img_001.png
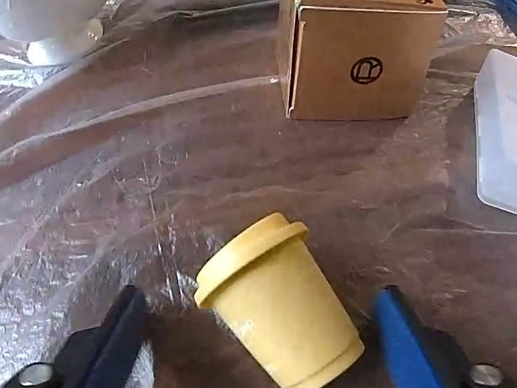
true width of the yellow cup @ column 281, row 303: 2.8 cm
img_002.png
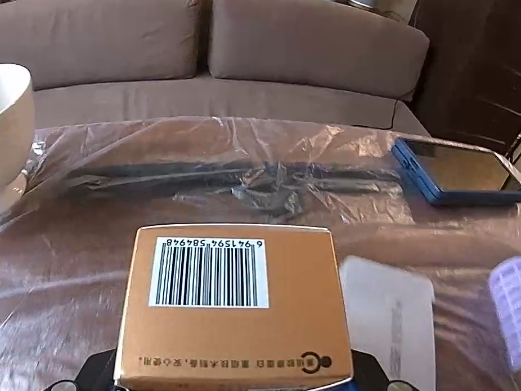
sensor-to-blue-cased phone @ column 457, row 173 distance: 23.9 cm
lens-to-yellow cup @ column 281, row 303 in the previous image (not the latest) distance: 9.5 cm
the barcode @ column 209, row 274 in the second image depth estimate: 8.0 cm
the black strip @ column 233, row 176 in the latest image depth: 21.5 cm
